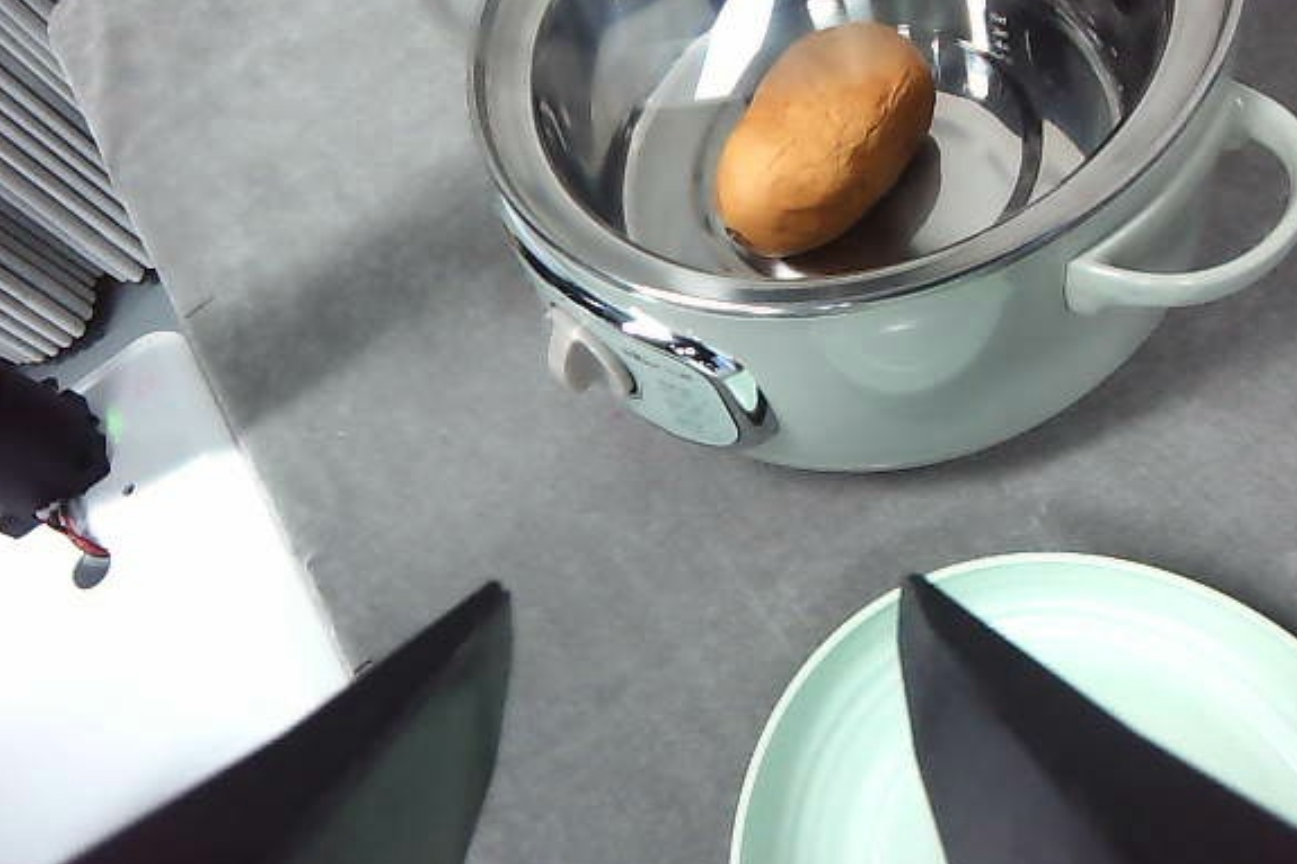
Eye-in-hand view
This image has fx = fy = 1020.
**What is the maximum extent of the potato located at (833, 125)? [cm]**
~8.7 centimetres

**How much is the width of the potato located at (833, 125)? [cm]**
~5.7 centimetres

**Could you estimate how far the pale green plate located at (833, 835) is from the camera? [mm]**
~327 millimetres

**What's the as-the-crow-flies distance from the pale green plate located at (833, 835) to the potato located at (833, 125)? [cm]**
~23.0 centimetres

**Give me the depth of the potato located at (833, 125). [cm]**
~33.7 centimetres

